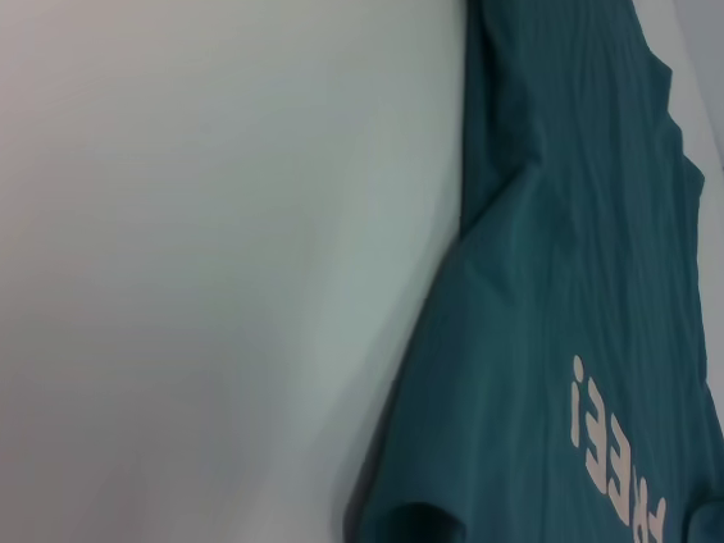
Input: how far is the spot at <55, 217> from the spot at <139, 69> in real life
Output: I get 0.041 metres.
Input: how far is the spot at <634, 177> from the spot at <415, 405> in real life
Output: I get 0.430 metres.
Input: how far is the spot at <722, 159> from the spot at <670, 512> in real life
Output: I get 0.853 metres.
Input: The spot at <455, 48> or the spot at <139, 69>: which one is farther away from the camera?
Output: The spot at <455, 48>.
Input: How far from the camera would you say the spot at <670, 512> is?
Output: Around 0.505 metres.
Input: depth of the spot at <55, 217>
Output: Estimated at 0.134 metres.
